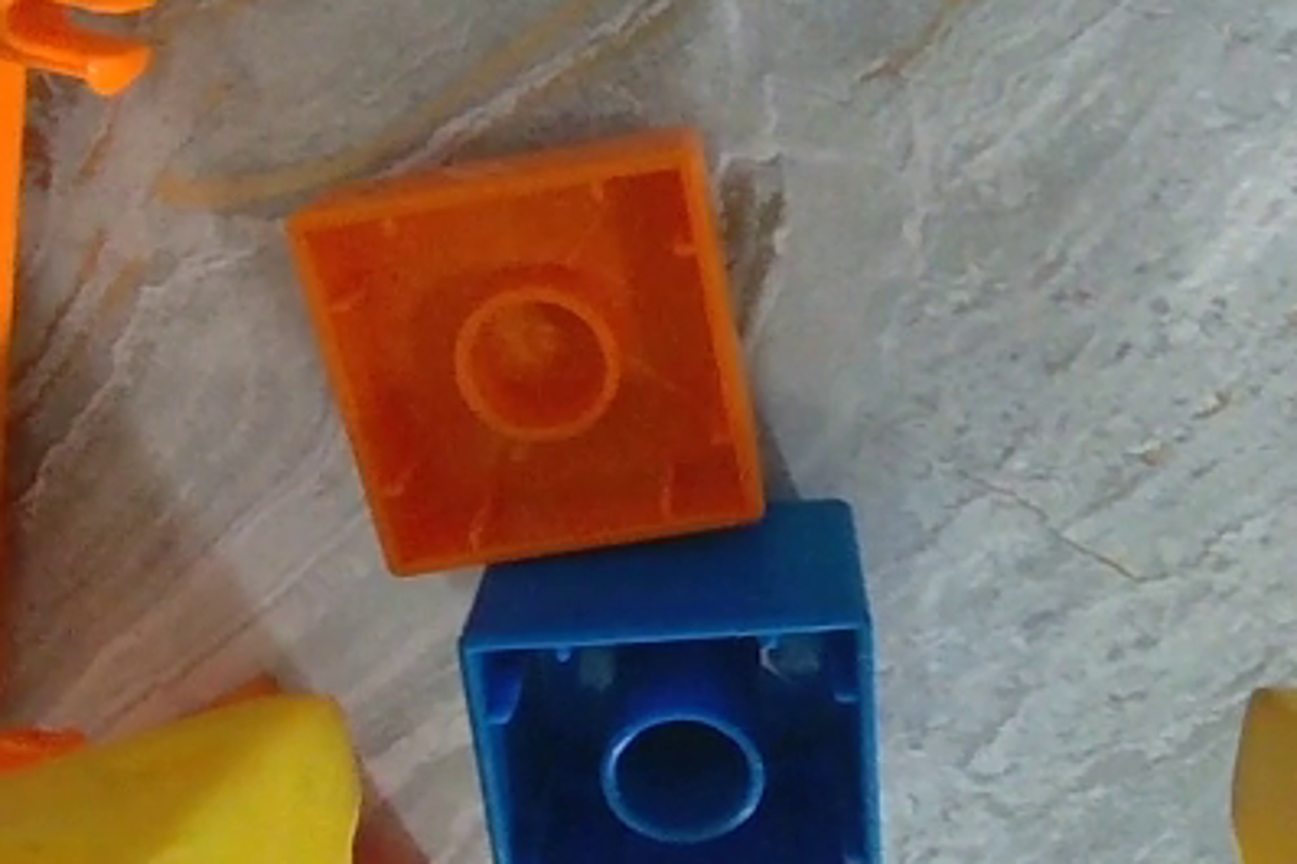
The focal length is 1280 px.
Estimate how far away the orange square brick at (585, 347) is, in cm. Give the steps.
Real size ~ 3.2 cm
Endpoints: (337, 394), (734, 320)
Size in the image = sqrt((734 - 337)**2 + (394 - 320)**2) = 404 px
Depth = focal length * real size / size in the image = 1280 * 3.2 / 404 = 10.1 cm
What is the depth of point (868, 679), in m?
0.10
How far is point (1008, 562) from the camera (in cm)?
12.3
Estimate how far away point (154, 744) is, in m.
0.08
